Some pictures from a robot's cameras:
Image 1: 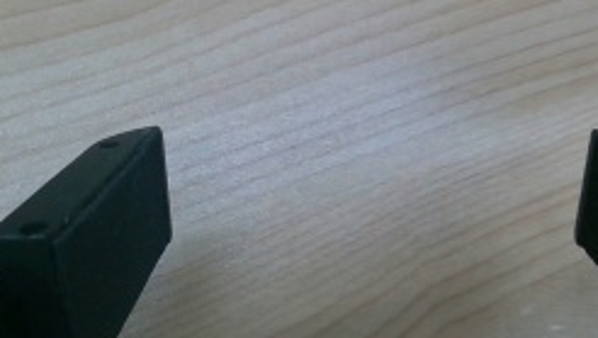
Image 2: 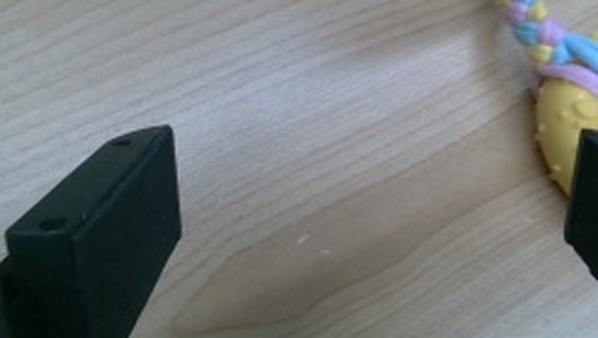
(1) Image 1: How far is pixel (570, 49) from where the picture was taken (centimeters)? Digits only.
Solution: 13.8
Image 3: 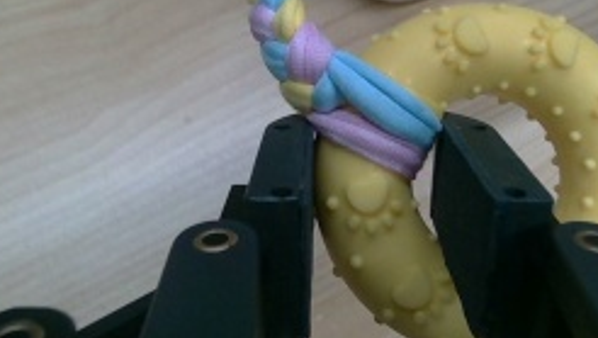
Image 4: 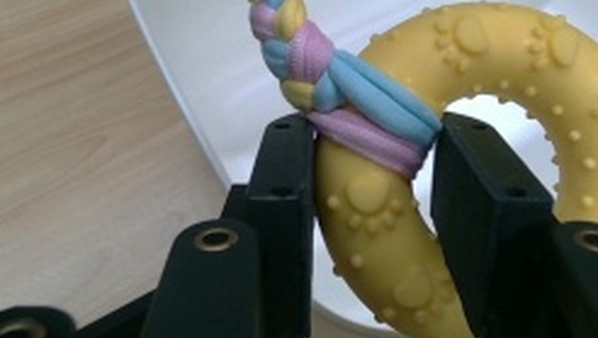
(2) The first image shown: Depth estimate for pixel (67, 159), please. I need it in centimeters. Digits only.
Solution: 12.1
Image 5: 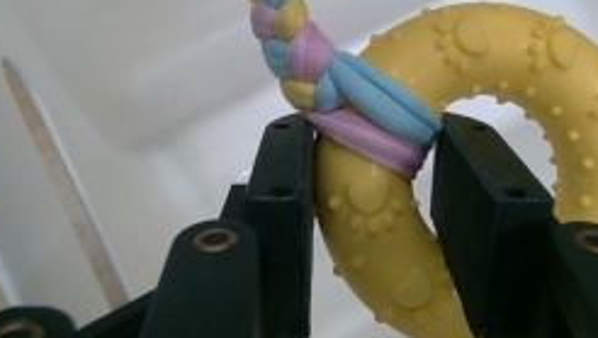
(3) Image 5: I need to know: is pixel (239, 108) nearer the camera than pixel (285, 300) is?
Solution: No
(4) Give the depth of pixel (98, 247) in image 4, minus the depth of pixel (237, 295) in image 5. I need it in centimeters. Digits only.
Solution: 22.0
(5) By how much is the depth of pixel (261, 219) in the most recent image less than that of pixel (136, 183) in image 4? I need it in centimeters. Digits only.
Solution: 21.9
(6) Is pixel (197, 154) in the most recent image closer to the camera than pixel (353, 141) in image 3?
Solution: No
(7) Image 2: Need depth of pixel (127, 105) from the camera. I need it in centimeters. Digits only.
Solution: 15.6
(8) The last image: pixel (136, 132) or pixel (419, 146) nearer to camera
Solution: pixel (419, 146)
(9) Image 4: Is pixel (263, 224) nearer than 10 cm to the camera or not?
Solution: Yes
